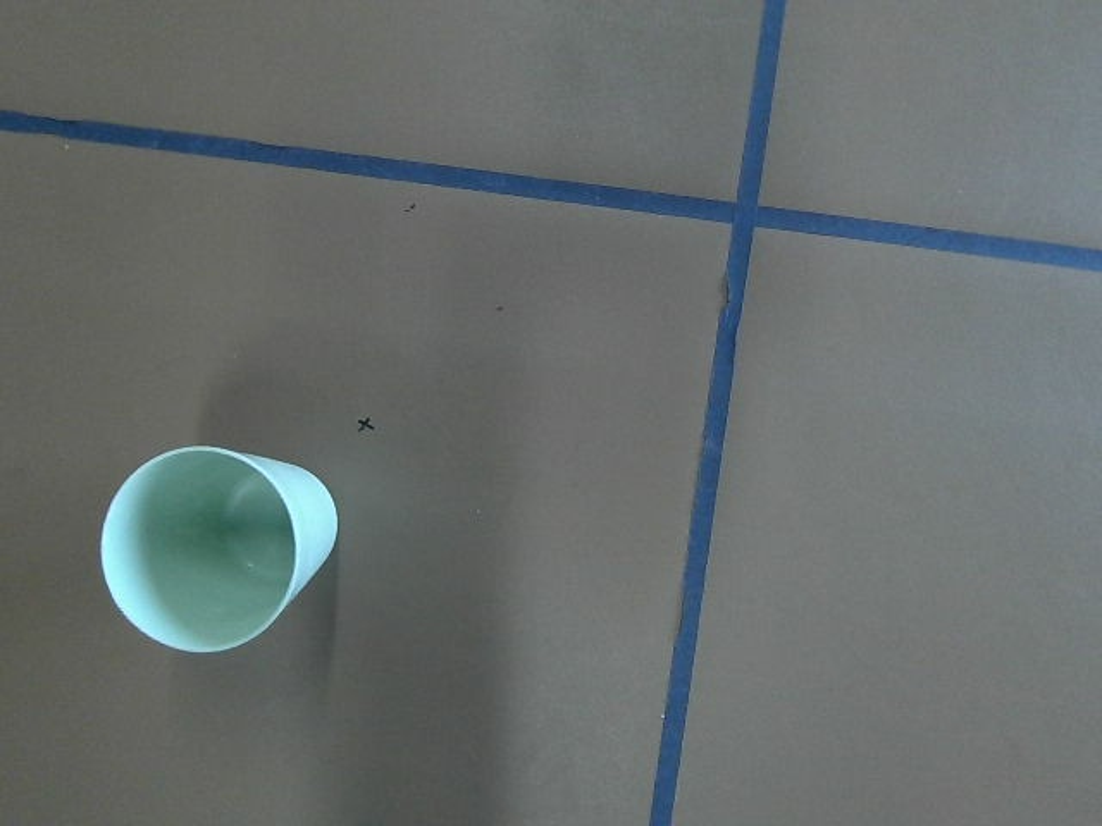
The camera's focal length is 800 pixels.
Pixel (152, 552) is 5.6 centimeters above the work surface.
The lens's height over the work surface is 38.1 centimeters.
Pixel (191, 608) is 5.6 centimeters above the work surface.
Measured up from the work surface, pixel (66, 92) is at 0.0 centimeters.
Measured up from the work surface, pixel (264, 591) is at 1.8 centimeters.
